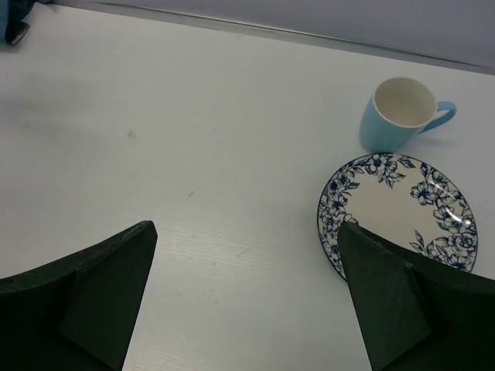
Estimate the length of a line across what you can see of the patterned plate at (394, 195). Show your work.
Actual size ≈ 21.5 cm
Edge pixels: (318, 218), (470, 209)
Size in pixels = √((470 − 318)² + (218 − 209)²) = 152 px
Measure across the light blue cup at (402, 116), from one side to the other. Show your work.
Actual size ≈ 8.5 cm
Edge pixels: (383, 82), (414, 136)
Size in pixels = √((414 − 383)² + (136 − 82)²) = 62 px
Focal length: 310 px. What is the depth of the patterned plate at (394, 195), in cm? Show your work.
Distance from the camera = focal length × actual size / size in pixels = 310 × 21.5 / 152 = 43.8 cm
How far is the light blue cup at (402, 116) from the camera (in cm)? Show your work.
Distance from the camera = focal length × actual size / size in pixels = 310 × 8.5 / 62 = 42.5 cm
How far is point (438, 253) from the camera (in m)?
0.418
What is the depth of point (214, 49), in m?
0.572
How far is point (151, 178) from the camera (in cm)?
47.8
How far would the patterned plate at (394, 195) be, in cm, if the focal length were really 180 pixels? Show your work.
Distance from the camera = focal length × actual size / size in pixels = 180 × 21.5 / 152 = 25.5 cm
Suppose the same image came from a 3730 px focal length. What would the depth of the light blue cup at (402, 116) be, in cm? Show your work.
Distance from the camera = focal length × actual size / size in pixels = 3730 × 8.5 / 62 = 511.4 cm
